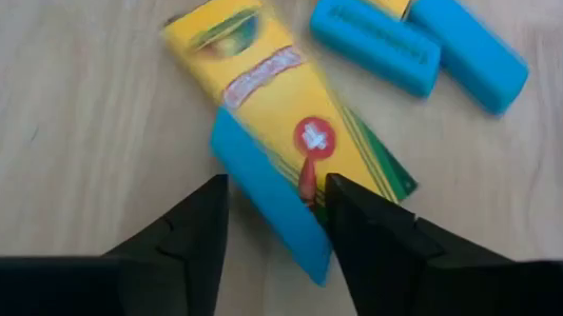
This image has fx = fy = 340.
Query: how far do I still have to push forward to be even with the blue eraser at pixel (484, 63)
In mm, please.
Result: 23 mm
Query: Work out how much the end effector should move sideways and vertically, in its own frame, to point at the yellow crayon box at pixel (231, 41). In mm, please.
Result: 14 mm to the left, 44 mm up
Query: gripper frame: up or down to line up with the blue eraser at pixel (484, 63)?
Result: up
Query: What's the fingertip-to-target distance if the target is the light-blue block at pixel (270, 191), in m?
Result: 0.016 m
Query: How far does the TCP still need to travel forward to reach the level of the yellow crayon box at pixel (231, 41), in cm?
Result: 1.5 cm
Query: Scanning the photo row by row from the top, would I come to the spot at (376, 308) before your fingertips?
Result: no
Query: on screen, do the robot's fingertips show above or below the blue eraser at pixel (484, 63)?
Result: below
